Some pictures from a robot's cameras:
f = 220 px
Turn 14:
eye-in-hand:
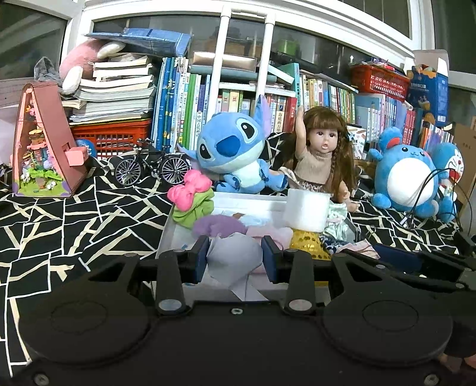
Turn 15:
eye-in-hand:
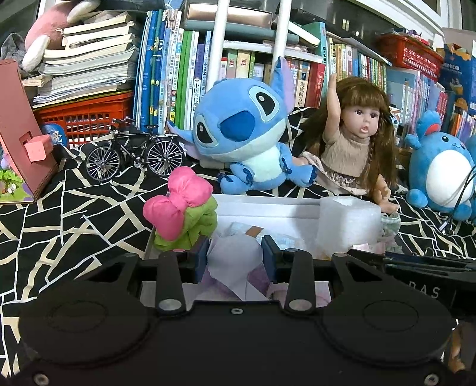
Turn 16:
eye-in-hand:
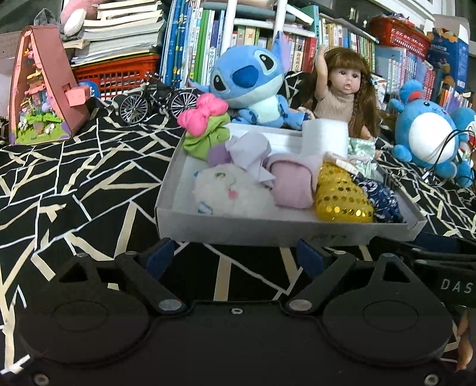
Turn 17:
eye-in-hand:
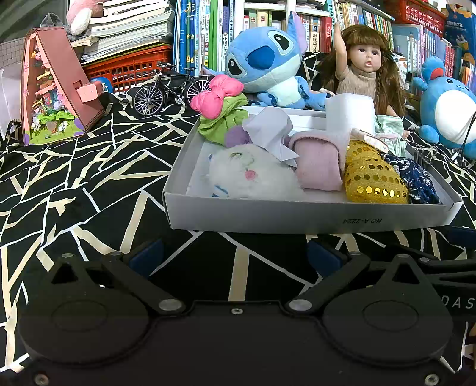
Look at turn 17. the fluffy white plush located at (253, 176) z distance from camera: 16.3 centimetres.
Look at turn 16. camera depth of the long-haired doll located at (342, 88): 39.9 centimetres.
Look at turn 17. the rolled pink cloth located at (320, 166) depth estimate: 19.0 centimetres.
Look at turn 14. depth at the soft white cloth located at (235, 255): 12.7 centimetres.
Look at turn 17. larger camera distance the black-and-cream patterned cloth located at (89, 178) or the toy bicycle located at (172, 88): The toy bicycle.
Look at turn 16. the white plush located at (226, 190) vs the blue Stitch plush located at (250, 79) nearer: The white plush.
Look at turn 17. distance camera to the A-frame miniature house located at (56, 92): 29.4 centimetres.
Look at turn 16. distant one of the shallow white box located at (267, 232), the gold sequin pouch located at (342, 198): The gold sequin pouch.
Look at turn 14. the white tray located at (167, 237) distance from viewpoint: 28.5 centimetres.
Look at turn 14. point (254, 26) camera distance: 65.1 centimetres.
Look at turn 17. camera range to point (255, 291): 13.0 centimetres.
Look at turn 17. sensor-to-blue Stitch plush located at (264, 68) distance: 34.0 centimetres.
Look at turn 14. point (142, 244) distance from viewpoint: 29.4 centimetres.
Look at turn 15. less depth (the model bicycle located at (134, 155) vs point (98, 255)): Point (98, 255).
